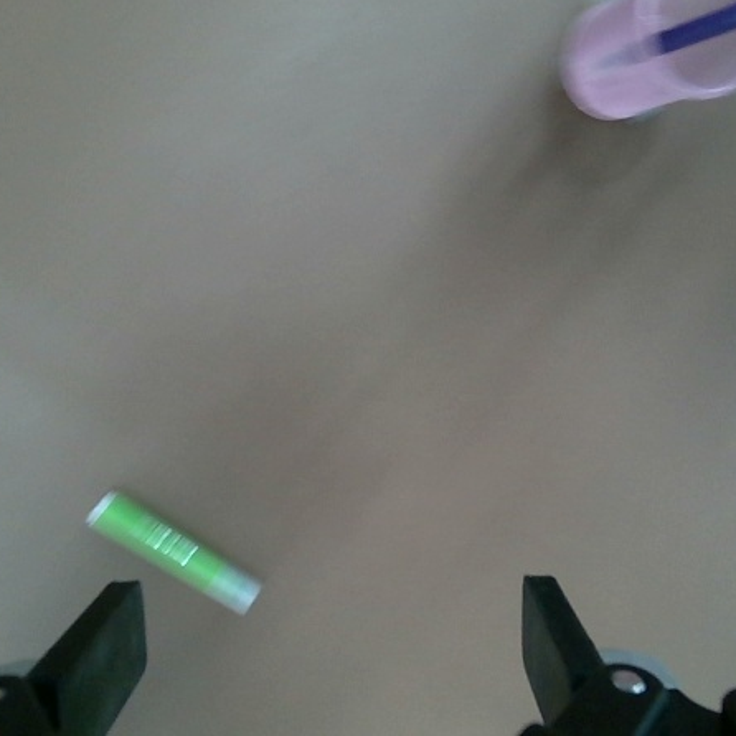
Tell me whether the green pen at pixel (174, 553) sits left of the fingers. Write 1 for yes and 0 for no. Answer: 1
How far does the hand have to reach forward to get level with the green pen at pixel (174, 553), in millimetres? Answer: 284 mm
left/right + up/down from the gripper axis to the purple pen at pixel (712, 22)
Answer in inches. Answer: right 8.3 in, up 9.3 in
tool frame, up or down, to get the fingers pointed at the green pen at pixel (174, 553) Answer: down
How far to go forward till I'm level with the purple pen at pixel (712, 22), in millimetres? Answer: 237 mm
